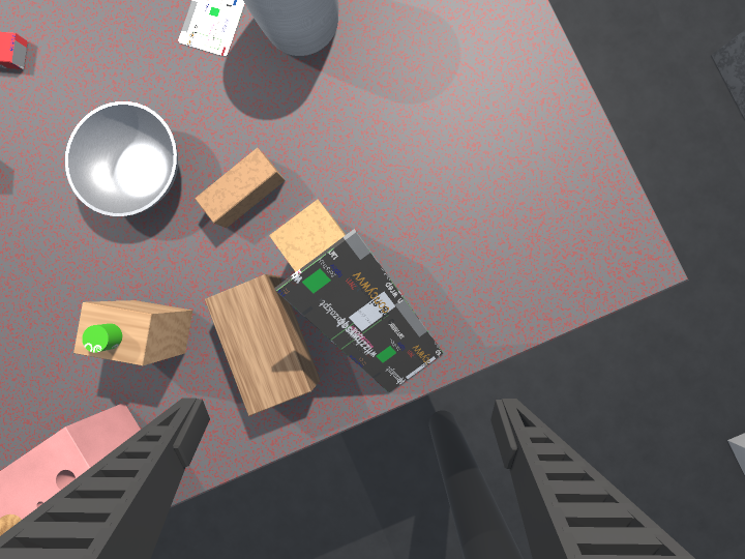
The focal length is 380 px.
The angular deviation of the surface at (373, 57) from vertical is 90 degrees.
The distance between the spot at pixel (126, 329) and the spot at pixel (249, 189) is 0.16 m.
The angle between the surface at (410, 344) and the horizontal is 46 degrees.
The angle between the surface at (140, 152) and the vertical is 90 degrees.
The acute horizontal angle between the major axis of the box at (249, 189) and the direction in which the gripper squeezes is 38 degrees.
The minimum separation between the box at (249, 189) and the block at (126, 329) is 0.09 m.
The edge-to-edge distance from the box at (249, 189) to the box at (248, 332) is 0.06 m.
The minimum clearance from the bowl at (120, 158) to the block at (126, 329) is 0.08 m.
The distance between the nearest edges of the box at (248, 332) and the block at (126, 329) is 0.04 m.
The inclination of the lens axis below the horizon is 86 degrees.
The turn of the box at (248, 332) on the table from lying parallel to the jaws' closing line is 68 degrees.
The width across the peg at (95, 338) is 0.02 m.
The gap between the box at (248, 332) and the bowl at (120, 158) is 0.10 m.
